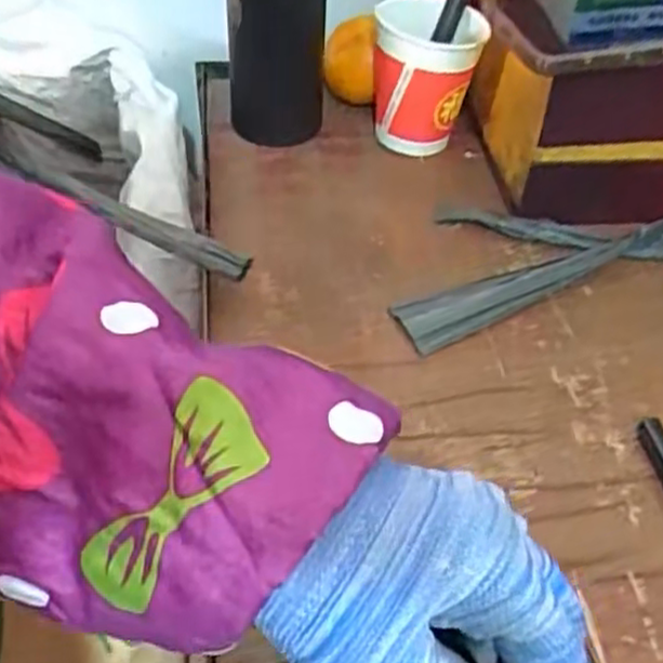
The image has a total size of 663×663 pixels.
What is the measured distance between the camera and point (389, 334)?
437 mm

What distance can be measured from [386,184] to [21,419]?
1.167ft

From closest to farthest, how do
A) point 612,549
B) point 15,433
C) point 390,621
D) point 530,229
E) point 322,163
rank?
point 390,621 → point 15,433 → point 612,549 → point 530,229 → point 322,163

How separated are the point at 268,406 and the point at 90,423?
50mm

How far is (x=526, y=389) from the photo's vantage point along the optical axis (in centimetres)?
41.7

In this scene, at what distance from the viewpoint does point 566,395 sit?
416mm

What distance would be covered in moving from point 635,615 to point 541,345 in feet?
0.515

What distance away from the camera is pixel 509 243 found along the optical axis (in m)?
0.494

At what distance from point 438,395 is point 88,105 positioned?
0.348 m

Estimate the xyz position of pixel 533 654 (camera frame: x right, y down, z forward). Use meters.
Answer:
(0.054, 0.086, 0.212)

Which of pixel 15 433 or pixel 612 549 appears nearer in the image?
pixel 15 433

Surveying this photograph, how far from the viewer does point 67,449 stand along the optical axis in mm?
229

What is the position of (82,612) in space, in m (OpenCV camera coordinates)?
(-0.075, 0.085, 0.240)

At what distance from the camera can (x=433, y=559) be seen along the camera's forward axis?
20.7 cm

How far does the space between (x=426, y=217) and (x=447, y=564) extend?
1.115 ft

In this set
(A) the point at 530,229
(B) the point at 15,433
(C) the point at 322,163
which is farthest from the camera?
(C) the point at 322,163

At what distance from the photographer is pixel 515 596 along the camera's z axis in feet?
0.681

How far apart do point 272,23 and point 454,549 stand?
47.1 cm

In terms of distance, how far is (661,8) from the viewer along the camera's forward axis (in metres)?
0.508

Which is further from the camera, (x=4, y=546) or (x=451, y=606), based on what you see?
(x=4, y=546)

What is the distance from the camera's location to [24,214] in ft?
0.831

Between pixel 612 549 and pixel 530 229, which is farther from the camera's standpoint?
pixel 530 229

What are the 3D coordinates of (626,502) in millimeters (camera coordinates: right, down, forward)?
(138, 80, 371)
